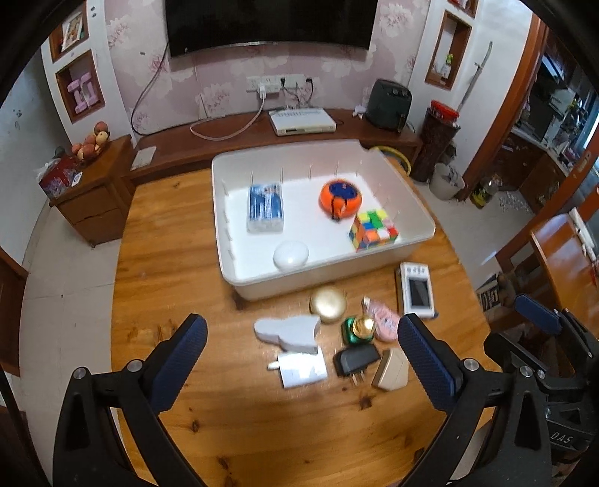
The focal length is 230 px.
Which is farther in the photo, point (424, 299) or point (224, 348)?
point (424, 299)

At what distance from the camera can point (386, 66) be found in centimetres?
102.9

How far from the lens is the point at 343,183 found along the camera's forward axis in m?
0.408

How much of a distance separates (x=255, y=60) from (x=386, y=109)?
77.5 cm

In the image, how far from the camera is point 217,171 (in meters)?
0.352

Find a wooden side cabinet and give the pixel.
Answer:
(94,195)

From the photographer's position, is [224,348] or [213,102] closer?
[224,348]

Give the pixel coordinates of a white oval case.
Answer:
[291,254]

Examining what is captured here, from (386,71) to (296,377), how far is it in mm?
1631

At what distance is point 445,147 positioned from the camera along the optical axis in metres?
1.185

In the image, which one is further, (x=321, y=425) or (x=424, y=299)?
(x=424, y=299)

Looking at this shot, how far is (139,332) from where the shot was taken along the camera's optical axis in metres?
0.268

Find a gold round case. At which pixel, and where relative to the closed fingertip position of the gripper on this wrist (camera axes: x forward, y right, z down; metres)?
(328, 304), offset (0.176, 0.039, 0.039)

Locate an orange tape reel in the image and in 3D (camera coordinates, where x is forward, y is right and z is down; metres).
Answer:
(340, 197), at (0.382, 0.068, -0.090)

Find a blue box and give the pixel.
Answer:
[265,207]

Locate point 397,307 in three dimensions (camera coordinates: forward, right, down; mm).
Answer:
(327, 151, 88)

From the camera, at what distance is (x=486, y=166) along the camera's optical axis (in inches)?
45.80

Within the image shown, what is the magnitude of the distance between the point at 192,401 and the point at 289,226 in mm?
313

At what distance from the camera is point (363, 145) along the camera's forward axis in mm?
1120

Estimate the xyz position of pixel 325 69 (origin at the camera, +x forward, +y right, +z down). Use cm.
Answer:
(102.2, 14.4, -104.8)

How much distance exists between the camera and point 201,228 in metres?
0.375

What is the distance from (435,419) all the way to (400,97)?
138.4 centimetres

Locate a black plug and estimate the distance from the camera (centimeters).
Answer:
[356,359], 26.3 centimeters
